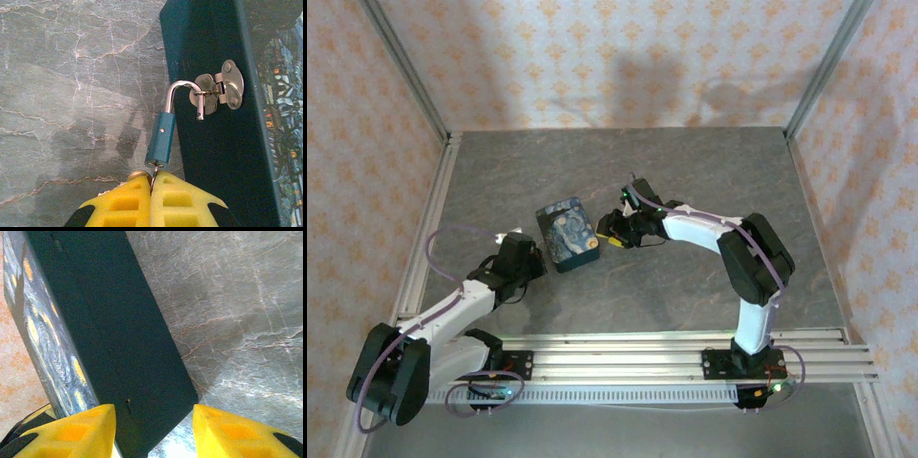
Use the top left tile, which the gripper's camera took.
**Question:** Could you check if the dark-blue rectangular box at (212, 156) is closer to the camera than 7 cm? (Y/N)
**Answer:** N

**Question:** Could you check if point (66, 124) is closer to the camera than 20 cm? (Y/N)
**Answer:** Y

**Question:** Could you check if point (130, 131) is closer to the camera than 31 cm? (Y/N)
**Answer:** Y

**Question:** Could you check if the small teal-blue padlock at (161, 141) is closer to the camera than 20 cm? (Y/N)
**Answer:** Y

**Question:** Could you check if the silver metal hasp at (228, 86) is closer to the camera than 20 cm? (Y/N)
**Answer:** Y

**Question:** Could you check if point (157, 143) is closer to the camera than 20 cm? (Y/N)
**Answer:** Y

